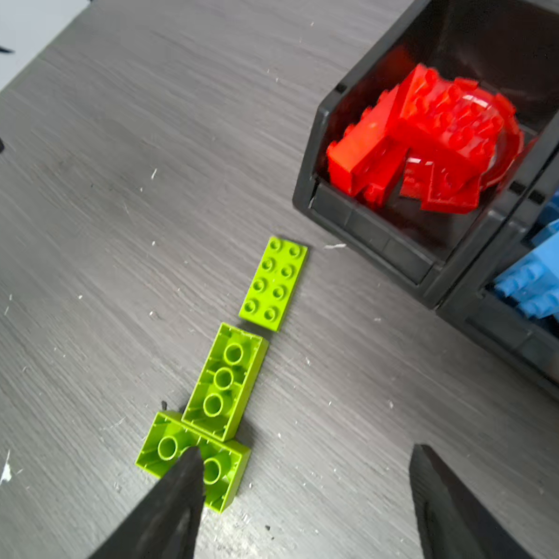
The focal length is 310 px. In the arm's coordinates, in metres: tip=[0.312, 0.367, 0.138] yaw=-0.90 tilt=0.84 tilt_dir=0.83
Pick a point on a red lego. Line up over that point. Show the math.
Red lego: at (351, 154)
Spot straight below the gripper: (340, 431)
Gap right in the image ≈ 0.018 m
Gap up in the image ≈ 0.148 m
Image right, in the arm's axes = (cos(yaw), sin(yaw)) = (cos(-0.90), sin(-0.90)) = (0.622, -0.783)
Image up, in the arm's axes = (-sin(yaw), cos(yaw)) = (0.783, 0.622)
Move = gap right · image right + gap up · image up = 0.018 · (0.622, -0.783) + 0.148 · (0.783, 0.622) = (0.127, 0.078) m
Target = tip + move = (0.312, 0.367) + (0.127, 0.078) = (0.439, 0.445) m
Distance to move = √(0.127² + 0.078²) = 0.149 m
Lined up before the move (within 0.02 m)? 0.149 ≥ 0.02, so no
